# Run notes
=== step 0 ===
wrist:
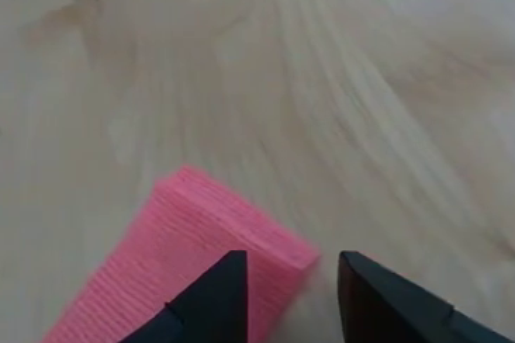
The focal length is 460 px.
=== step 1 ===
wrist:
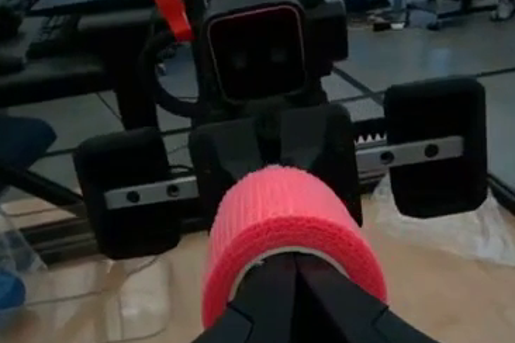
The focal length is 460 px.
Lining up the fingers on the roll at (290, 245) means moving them 0.1 cm to the left and 0.6 cm up.
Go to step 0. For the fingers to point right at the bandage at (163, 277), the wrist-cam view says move down.
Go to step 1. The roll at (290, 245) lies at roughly 10.8 cm from the camera.
